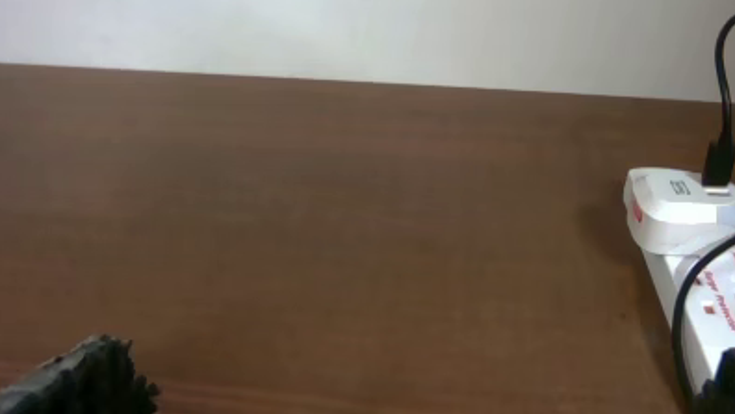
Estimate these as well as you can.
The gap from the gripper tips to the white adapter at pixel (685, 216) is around 29.0 centimeters.
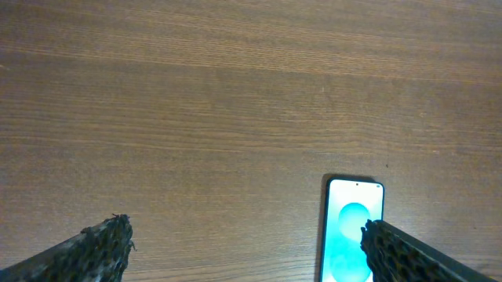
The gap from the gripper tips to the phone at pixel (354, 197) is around 26.6 centimeters.
